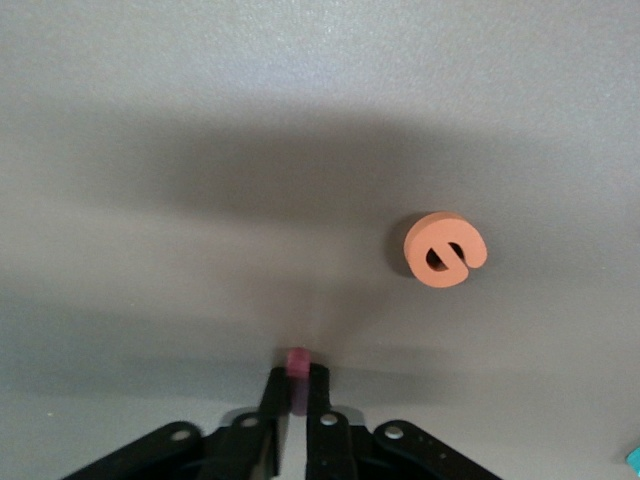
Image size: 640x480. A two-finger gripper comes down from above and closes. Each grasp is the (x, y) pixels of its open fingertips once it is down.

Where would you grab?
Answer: [[386, 288], [497, 203]]

